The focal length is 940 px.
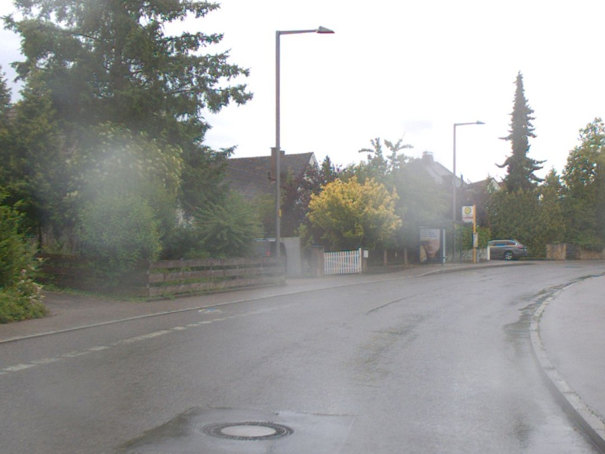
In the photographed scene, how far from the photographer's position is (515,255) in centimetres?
6795

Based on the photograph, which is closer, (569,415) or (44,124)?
(569,415)

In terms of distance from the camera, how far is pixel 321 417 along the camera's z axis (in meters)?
8.09

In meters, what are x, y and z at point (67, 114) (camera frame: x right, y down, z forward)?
(-7.50, -3.44, 30.46)

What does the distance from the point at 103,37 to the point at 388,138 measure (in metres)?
21.8

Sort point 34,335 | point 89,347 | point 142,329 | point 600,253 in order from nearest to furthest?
point 89,347, point 34,335, point 142,329, point 600,253

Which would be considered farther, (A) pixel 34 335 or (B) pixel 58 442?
(A) pixel 34 335

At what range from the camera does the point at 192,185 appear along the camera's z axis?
29.6 meters

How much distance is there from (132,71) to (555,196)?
4917cm

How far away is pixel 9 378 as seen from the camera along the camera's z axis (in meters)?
9.86

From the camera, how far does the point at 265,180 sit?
71.8 m

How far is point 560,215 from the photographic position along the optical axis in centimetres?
7255

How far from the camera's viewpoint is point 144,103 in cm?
2901

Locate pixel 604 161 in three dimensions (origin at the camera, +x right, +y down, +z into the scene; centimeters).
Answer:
(2473, -508, 7603)

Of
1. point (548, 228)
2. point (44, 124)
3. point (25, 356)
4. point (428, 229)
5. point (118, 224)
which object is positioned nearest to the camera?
point (25, 356)

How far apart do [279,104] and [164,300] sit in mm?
11579

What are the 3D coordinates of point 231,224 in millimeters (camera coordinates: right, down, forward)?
(-2180, -76, 28739)

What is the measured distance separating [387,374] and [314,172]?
1842 inches

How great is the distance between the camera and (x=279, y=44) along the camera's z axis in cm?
3176

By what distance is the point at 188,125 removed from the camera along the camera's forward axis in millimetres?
30511

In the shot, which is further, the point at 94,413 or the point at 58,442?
the point at 94,413

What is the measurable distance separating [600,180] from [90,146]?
2294 inches

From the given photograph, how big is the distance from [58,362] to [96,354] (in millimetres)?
835
